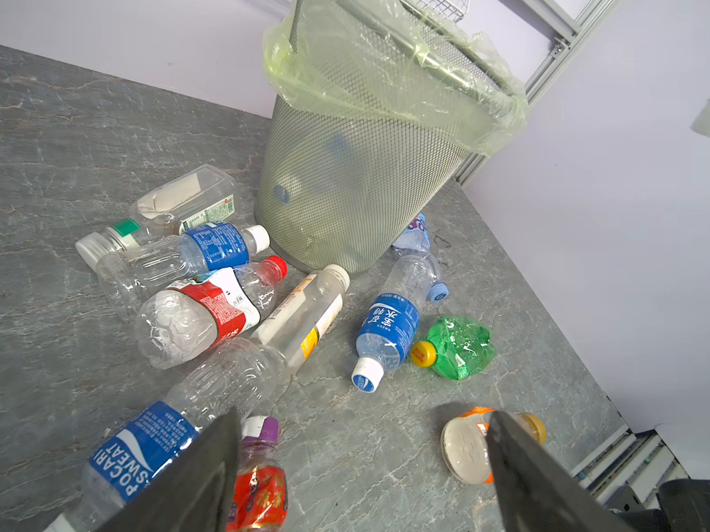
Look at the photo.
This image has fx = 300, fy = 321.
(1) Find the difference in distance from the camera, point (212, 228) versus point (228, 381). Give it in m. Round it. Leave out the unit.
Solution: 0.07
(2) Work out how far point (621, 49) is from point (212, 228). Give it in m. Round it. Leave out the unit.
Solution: 0.89
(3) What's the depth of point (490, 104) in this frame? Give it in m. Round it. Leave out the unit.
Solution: 0.24
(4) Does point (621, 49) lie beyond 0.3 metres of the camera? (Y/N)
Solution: Y
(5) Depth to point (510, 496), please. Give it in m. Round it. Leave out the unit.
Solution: 0.08
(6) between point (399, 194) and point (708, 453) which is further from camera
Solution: point (708, 453)
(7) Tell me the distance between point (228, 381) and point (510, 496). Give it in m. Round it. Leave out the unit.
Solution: 0.22
